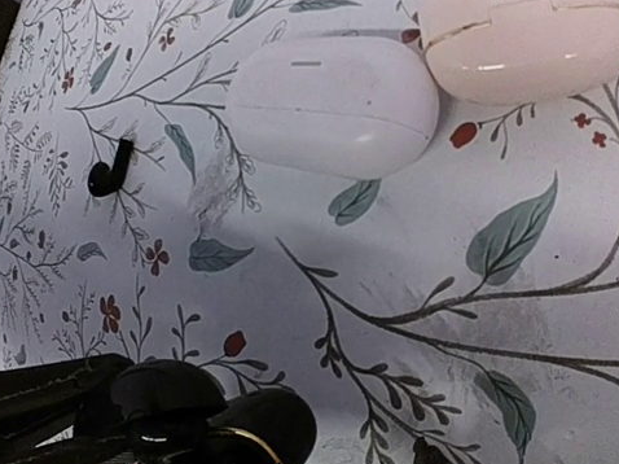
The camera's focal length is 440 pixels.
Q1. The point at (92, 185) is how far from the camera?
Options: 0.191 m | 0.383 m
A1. 0.191 m

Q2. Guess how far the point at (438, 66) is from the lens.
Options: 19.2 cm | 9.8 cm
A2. 9.8 cm

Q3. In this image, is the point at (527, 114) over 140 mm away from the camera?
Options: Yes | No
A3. No

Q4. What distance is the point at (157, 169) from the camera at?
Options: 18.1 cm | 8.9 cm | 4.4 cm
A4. 18.1 cm

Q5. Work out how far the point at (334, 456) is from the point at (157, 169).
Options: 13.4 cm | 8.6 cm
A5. 13.4 cm

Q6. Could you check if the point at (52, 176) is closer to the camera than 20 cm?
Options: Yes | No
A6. No

